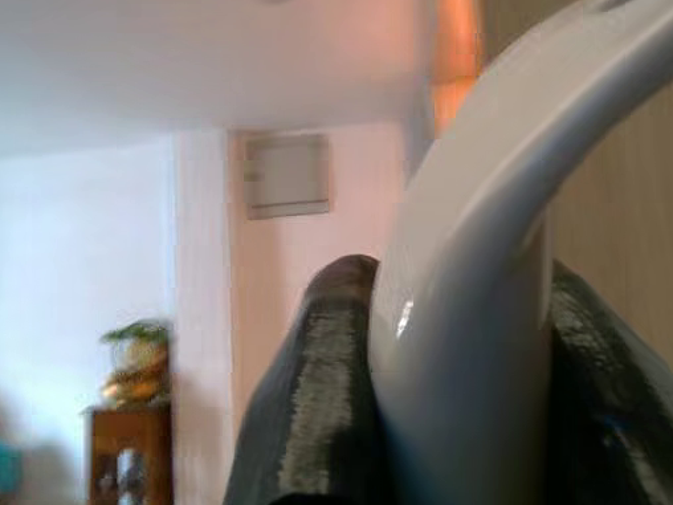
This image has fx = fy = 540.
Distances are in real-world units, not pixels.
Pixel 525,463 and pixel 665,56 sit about 5.4cm from each other.
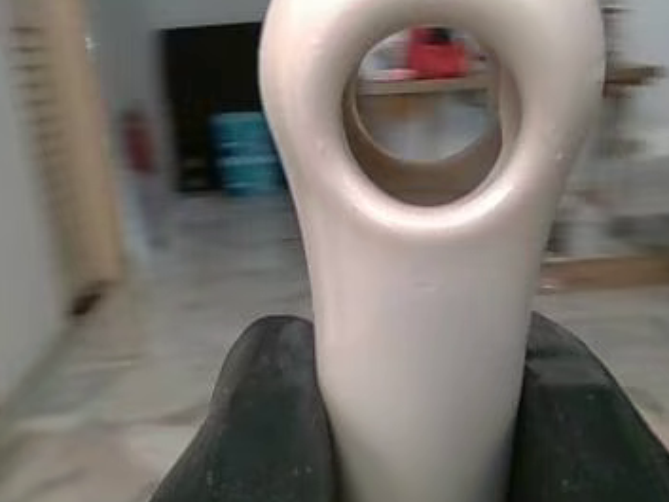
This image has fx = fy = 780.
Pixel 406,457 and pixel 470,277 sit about 1.9cm from each other.
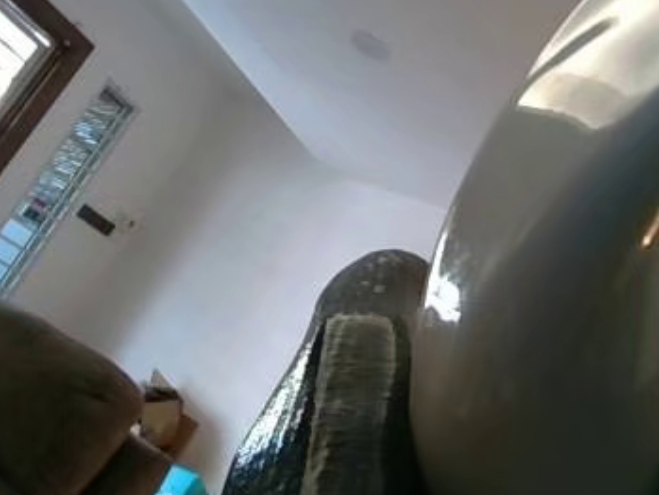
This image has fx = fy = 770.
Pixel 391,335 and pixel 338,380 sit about 0.7cm from each other.
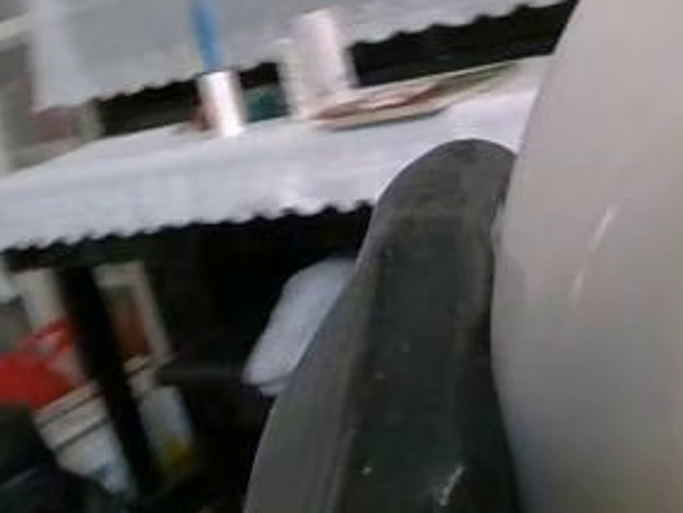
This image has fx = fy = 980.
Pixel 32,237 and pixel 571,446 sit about 151.4cm from each other.
